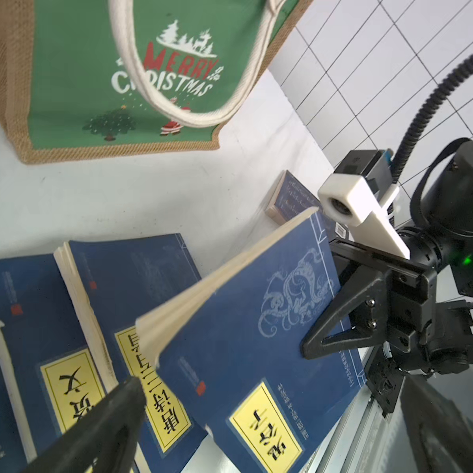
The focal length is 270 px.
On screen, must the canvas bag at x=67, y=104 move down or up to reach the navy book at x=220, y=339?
Down.

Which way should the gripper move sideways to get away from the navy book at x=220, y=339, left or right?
Right.

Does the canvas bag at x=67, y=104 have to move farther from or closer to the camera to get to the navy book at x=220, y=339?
Closer.

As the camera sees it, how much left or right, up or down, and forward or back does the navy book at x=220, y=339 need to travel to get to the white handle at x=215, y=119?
Left: 2.3 centimetres, up: 16.6 centimetres, forward: 10.6 centimetres.

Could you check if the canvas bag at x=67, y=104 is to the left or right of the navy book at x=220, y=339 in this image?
Left.

